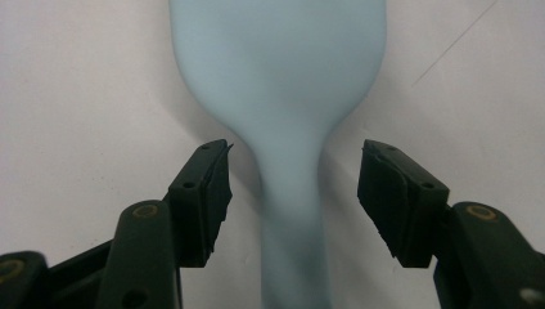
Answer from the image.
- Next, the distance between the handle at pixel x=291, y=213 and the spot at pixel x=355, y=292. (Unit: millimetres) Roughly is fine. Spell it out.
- sixty millimetres
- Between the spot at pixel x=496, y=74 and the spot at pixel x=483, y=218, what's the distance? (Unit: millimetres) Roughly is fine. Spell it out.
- ninety-one millimetres
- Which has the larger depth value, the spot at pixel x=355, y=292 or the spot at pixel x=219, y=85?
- the spot at pixel x=355, y=292
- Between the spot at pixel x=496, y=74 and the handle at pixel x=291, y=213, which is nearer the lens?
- the handle at pixel x=291, y=213
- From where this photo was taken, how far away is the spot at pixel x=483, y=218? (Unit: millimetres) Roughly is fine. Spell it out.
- sixty-four millimetres
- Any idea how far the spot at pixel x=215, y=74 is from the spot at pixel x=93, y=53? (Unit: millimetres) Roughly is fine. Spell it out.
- eighty millimetres
